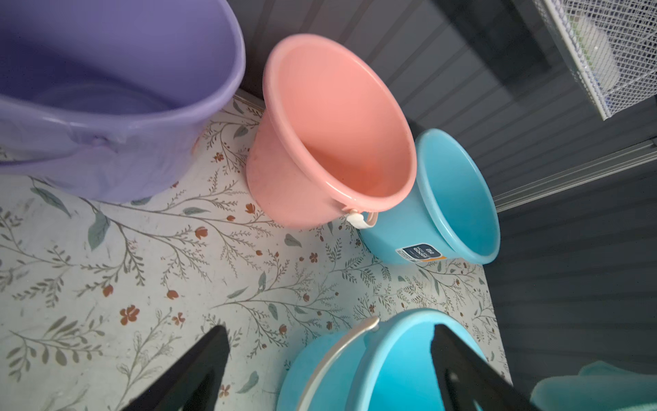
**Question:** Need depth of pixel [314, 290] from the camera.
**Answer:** approx. 36.7 centimetres

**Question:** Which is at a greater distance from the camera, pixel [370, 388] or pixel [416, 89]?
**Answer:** pixel [416, 89]

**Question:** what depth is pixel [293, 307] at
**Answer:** approx. 33.8 centimetres

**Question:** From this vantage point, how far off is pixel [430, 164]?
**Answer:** approx. 42.4 centimetres

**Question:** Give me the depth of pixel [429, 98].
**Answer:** approx. 45.0 centimetres

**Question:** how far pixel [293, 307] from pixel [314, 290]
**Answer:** approx. 4.3 centimetres

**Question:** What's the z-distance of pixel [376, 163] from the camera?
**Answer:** approx. 36.0 centimetres

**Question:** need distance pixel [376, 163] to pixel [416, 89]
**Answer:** approx. 18.5 centimetres

